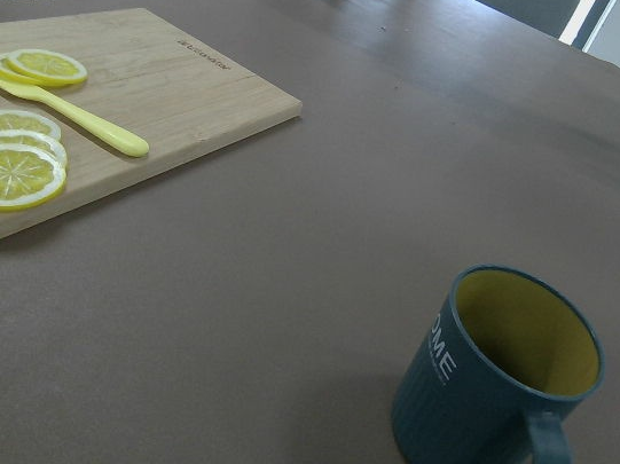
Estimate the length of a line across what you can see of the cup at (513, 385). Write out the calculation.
Real size ~ 8.0 cm
Opposite edges: (418, 349), (573, 408)
Size in the image = sqrt((573 - 418)**2 + (408 - 349)**2) = 166 px
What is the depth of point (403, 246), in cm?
44.3
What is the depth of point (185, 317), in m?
0.317
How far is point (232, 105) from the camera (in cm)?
50.3
